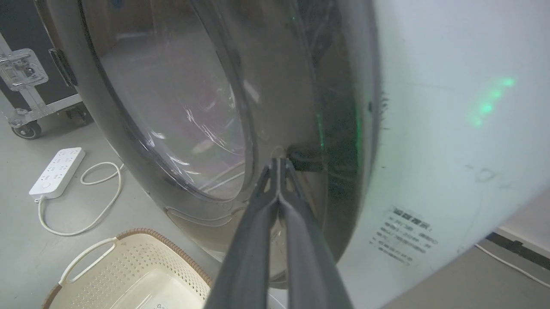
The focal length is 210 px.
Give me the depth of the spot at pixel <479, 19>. About 0.067 m.
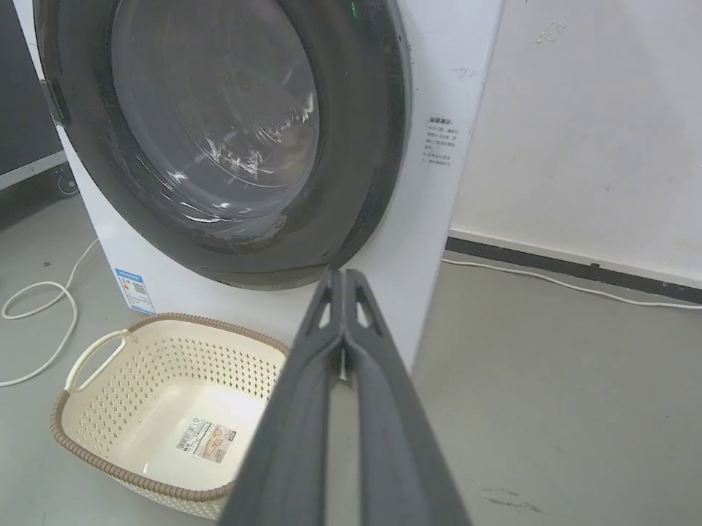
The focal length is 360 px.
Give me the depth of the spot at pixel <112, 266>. About 0.685 m.
